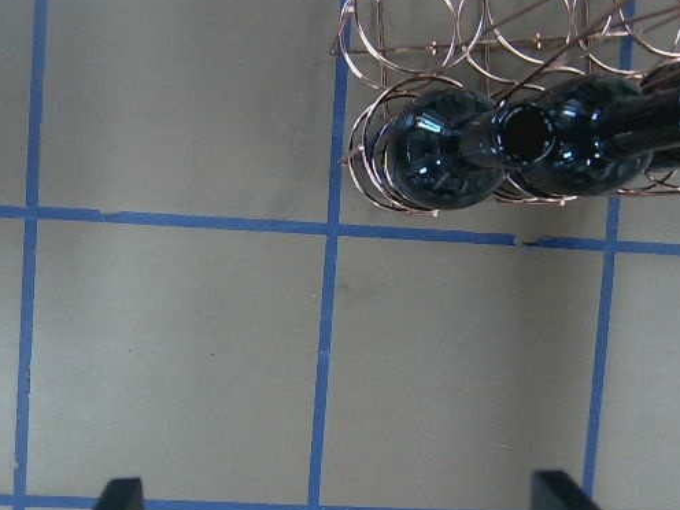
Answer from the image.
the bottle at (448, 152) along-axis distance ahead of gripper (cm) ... 19.5
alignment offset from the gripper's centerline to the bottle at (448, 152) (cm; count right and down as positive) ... [+7.5, -9.2]
